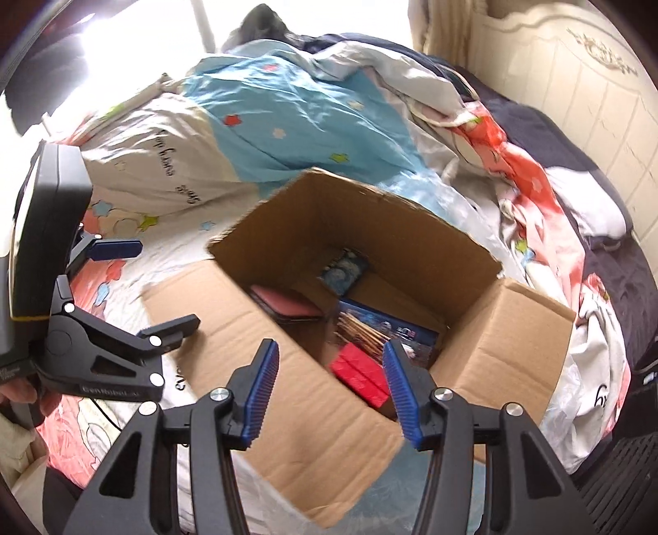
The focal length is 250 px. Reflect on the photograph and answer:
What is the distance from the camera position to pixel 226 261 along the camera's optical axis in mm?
257

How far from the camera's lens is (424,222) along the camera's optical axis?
0.23m

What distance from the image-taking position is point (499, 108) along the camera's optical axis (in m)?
0.55

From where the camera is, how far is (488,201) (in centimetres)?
42.1

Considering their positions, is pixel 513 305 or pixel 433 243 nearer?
pixel 513 305

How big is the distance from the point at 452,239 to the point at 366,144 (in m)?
0.31

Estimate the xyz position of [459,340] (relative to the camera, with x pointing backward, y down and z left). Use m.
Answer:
(-0.231, 0.061, -0.134)

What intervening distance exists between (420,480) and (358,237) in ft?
1.08

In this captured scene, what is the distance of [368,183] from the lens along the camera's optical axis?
45.5cm

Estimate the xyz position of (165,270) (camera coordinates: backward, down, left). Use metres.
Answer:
(-0.429, -0.021, 0.328)

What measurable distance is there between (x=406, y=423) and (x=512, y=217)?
45.3cm

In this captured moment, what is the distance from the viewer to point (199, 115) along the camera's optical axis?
0.37 metres

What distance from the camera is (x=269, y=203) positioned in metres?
0.27

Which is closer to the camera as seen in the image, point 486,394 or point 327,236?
point 486,394

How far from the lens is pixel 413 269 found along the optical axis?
11.75 inches

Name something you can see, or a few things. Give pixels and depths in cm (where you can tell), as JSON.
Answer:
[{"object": "open box", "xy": [506, 342], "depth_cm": 15.2}, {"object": "cream headboard", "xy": [576, 70]}, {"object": "red block", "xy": [362, 377], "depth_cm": 23.9}]

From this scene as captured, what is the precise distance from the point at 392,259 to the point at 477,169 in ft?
1.03

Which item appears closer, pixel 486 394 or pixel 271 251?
pixel 486 394
